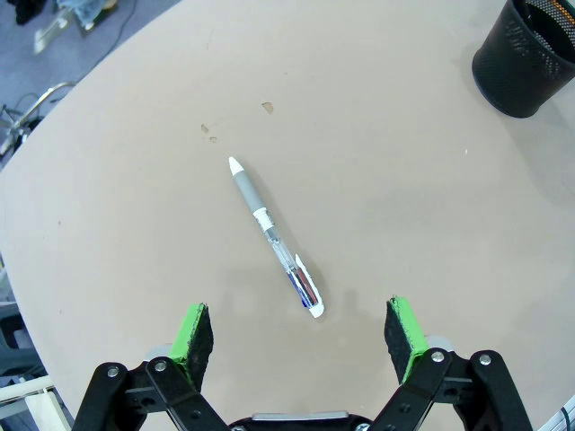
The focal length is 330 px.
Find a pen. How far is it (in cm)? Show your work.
Location: (294, 267)
Opposite edges: (231, 157), (320, 314)
Span in the image = √((320 − 231)² + (314 − 157)²) = 180 px
Actual span ≈ 13.9 cm
Distance = focal length × actual span ÷ span in the image = 330 × 13.9 ÷ 180 = 25.5 cm
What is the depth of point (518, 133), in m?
0.229
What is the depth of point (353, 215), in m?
0.242
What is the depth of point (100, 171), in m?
0.280
